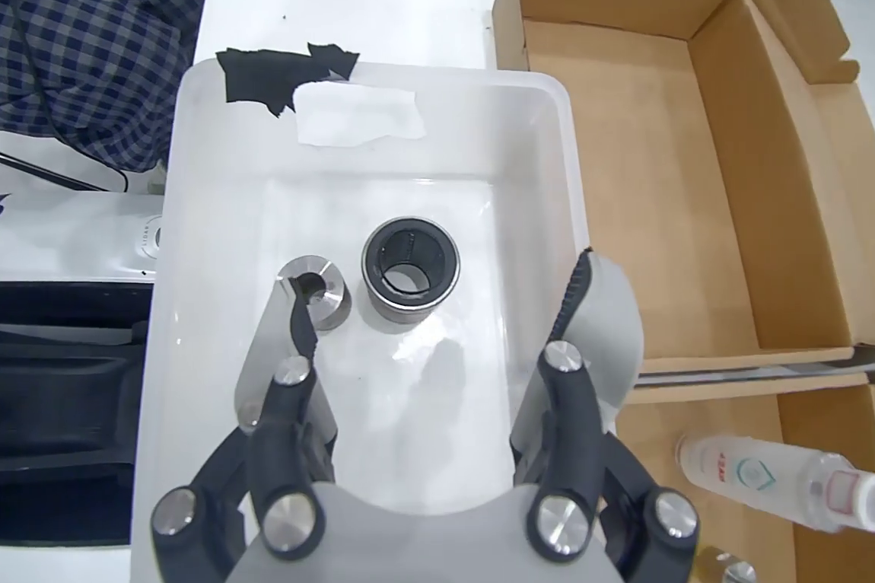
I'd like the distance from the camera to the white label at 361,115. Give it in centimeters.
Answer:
It's roughly 21.1 cm from the lens.
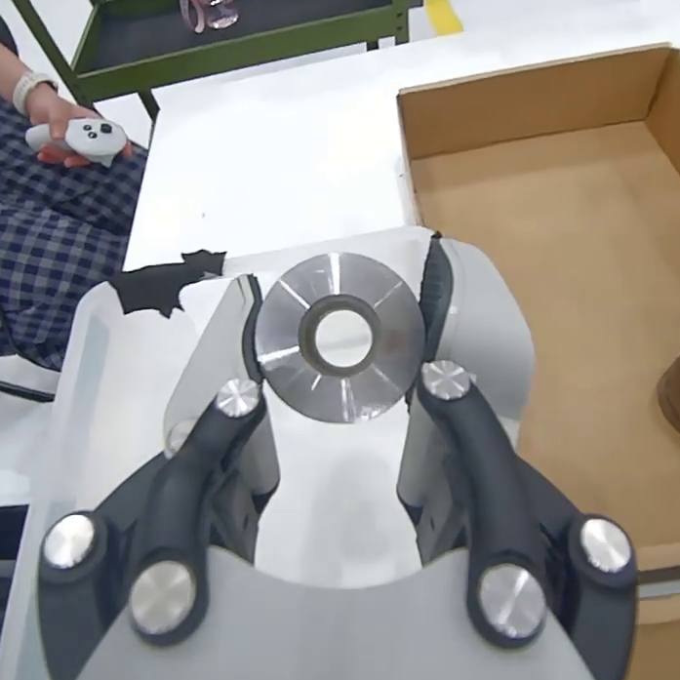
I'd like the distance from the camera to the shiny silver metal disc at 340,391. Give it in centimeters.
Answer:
It's roughly 10.1 cm from the lens.
